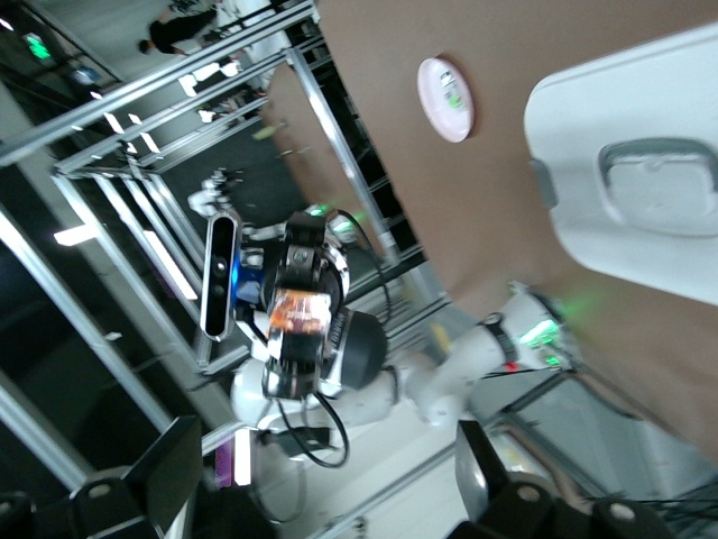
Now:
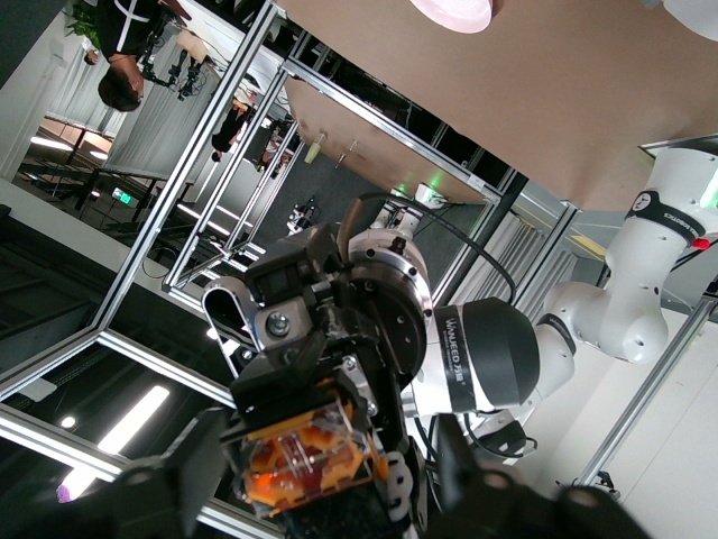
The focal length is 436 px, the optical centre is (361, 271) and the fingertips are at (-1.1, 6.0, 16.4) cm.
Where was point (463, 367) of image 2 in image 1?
[336, 348]
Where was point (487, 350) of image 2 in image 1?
[356, 346]
